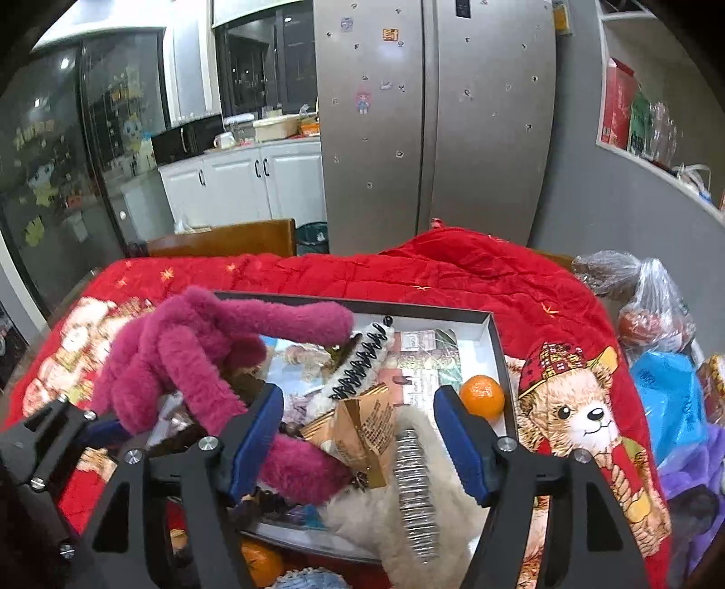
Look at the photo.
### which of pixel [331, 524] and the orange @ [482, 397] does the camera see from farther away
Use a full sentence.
Between the orange @ [482, 397] and pixel [331, 524], the one that lies farther from the camera is the orange @ [482, 397].

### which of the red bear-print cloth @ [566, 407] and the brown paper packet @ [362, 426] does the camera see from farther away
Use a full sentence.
Between the brown paper packet @ [362, 426] and the red bear-print cloth @ [566, 407], the one that lies farther from the camera is the red bear-print cloth.

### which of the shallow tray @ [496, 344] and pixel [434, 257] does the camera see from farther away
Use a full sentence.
Between pixel [434, 257] and the shallow tray @ [496, 344], the one that lies farther from the camera is pixel [434, 257].

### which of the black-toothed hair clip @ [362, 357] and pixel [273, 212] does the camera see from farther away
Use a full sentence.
Between pixel [273, 212] and the black-toothed hair clip @ [362, 357], the one that lies farther from the camera is pixel [273, 212].

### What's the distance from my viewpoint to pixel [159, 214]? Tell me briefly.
Pixel [159, 214] is at a depth of 170.4 cm.

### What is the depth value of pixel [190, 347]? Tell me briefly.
The z-distance from the camera to pixel [190, 347] is 13.3 cm.

